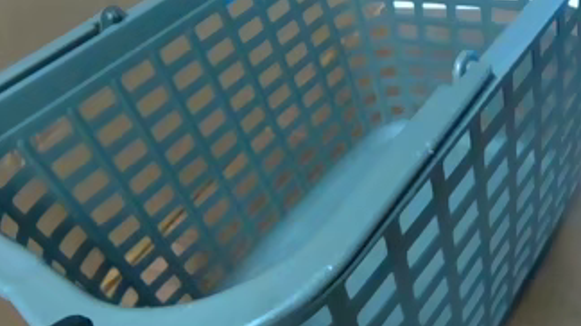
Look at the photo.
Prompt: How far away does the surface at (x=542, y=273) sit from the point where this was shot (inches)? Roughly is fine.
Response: about 18 in

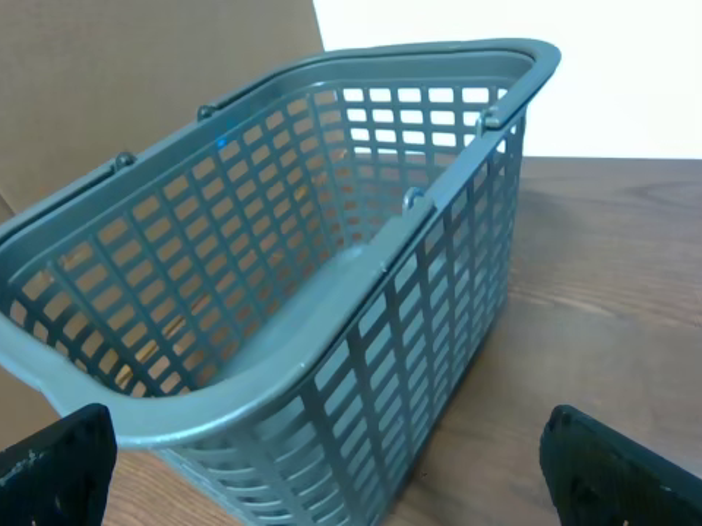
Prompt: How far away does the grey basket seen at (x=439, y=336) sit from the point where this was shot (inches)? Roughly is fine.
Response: about 14 in

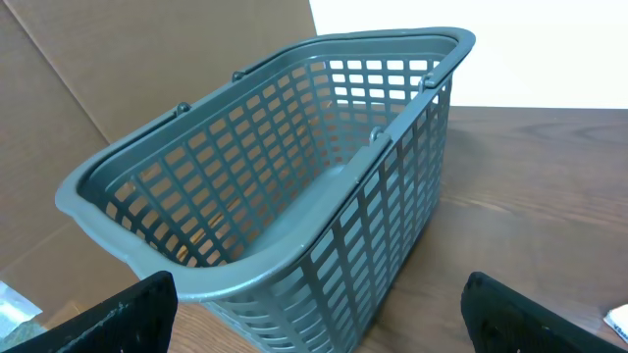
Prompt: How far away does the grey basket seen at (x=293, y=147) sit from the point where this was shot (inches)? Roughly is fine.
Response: about 24 in

